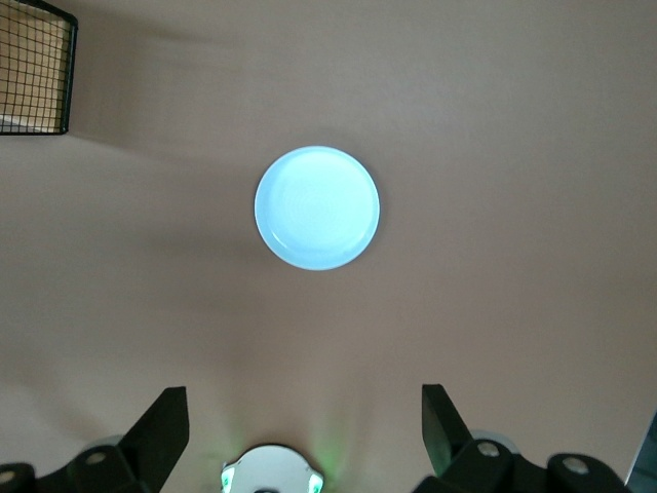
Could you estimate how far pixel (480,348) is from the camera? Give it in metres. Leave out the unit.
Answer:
0.670
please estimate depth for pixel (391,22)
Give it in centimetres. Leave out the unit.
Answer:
53.1
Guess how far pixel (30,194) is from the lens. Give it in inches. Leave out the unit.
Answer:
23.5
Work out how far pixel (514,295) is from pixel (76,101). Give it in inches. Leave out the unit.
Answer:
28.5
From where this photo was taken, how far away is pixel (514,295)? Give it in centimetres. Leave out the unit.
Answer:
64.2
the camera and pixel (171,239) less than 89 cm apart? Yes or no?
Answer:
Yes.
